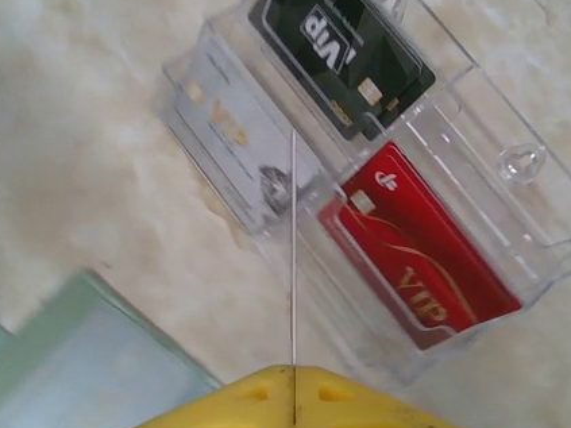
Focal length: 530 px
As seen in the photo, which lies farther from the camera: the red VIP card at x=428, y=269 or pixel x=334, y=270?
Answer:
pixel x=334, y=270
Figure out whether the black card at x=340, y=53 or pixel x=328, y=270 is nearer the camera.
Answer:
black card at x=340, y=53
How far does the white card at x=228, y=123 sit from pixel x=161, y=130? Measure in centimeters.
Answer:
4.6
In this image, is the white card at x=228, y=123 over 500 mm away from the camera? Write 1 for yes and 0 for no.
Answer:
0
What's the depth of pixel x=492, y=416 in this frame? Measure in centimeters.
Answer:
28.8
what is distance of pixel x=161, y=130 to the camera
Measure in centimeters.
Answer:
28.9
